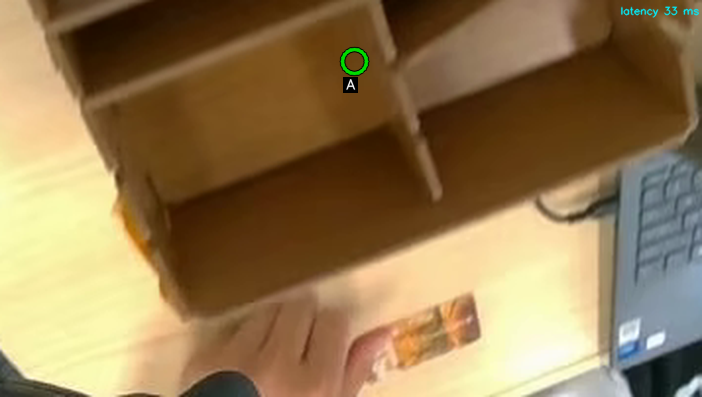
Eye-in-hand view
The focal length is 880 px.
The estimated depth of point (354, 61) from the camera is 0.336 m.
